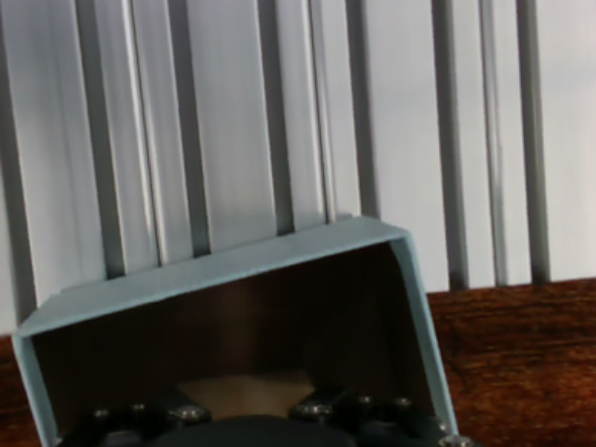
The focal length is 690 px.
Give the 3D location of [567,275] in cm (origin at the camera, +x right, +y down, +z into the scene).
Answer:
(13.0, 2.5, 34.7)

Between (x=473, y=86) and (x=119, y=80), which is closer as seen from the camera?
(x=119, y=80)

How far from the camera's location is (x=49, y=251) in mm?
306

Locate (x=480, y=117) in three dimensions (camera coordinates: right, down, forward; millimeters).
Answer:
(85, -50, 333)

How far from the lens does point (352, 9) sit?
320 millimetres

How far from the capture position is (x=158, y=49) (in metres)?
0.307

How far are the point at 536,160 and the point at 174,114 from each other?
0.173m

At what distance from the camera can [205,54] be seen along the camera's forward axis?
310mm

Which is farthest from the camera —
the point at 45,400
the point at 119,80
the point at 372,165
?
the point at 372,165

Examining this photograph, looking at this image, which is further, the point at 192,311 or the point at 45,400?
the point at 192,311

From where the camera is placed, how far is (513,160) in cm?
33.7

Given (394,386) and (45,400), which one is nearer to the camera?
(45,400)

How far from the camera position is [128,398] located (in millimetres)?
313

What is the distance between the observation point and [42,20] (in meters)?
0.298

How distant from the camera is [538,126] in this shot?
33.8 cm

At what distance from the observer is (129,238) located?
0.311 meters

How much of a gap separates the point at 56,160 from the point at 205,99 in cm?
7.2

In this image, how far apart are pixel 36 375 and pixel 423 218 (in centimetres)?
18.6

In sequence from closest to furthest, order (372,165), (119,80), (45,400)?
(45,400) → (119,80) → (372,165)

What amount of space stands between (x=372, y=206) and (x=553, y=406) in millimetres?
134

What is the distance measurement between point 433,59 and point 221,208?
0.120 meters

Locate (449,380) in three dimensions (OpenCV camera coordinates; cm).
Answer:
(7.3, 7.6, 34.1)

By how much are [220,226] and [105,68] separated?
87mm
